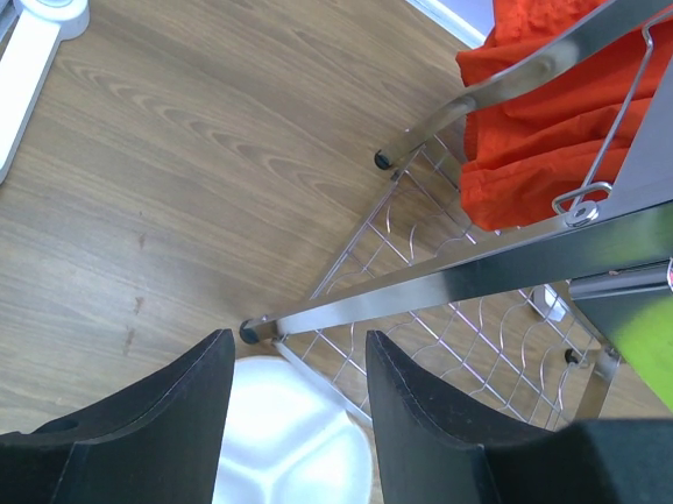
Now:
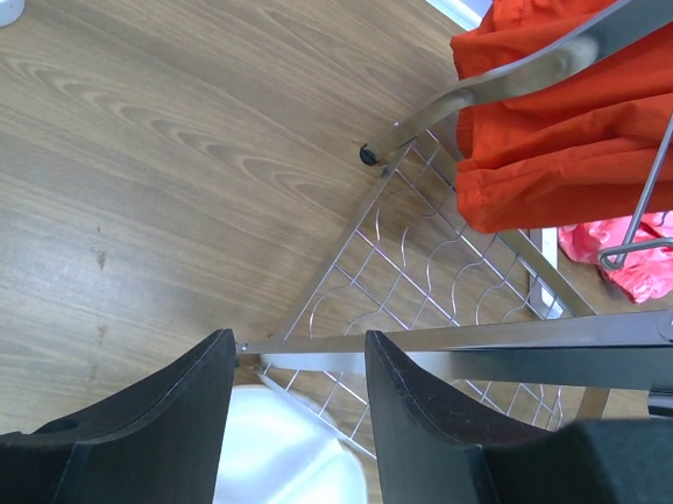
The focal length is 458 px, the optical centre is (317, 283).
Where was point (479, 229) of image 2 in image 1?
[482, 226]
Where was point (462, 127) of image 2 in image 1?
[469, 136]
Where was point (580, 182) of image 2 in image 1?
[570, 178]
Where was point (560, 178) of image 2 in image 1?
[552, 175]
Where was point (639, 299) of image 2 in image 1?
hidden
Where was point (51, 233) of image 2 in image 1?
[100, 214]
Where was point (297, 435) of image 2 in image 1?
[308, 408]
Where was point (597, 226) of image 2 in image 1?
hidden
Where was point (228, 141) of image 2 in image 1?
[256, 142]
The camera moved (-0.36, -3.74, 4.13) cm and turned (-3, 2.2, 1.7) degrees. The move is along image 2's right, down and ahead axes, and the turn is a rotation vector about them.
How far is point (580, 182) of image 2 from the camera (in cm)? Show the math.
Match in image 1: (570, 178)
Lens distortion: small
With the camera's turn undone = (570, 178) rotated by (3, -2.2, -1.7) degrees = (547, 148)
Shift in y = 148 − 182 = -34 px
Pixels from centre = 148 − 283 = -135 px
Depth = (focal length × move down − pixels from centre × move ahead) / shift = (458 × (-3.74) − (-135) × 4.13) / (-34) = (-1712.92 − (-557.55)) / (-34) = -1155.37 / (-34) = 34.0 cm
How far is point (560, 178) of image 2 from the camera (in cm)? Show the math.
Match in image 1: (552, 175)
Lens distortion: small
With the camera's turn undone = (552, 175) rotated by (3, -2.2, -1.7) degrees = (530, 145)
Shift in y = 145 − 178 = -33 px
Pixels from centre = 145 − 283 = -138 px
Depth = (focal length × move down − pixels from centre × move ahead) / shift = (458 × (-3.74) − (-138) × 4.13) / (-33) = (-1712.92 − (-569.94)) / (-33) = -1142.98 / (-33) = 34.6 cm
